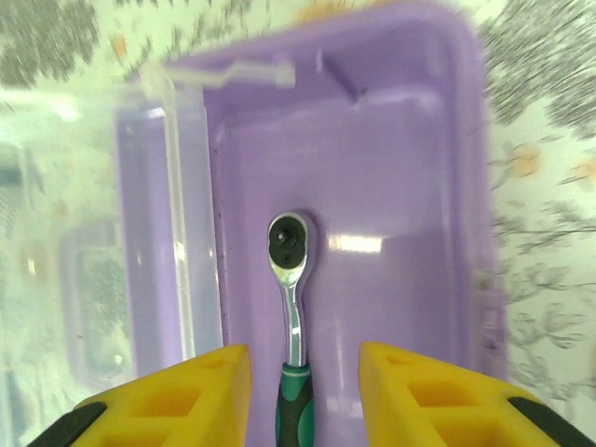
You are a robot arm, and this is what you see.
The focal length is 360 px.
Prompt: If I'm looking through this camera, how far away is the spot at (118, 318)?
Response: ~10.7 inches

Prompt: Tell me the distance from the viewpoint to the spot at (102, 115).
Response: ~10.4 inches

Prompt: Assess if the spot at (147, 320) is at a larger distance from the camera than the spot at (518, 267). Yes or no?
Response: yes

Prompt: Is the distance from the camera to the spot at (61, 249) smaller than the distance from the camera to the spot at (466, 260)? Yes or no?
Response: no

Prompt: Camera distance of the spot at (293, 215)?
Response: ~7.8 inches

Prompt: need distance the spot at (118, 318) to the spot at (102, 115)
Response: ~5.9 inches

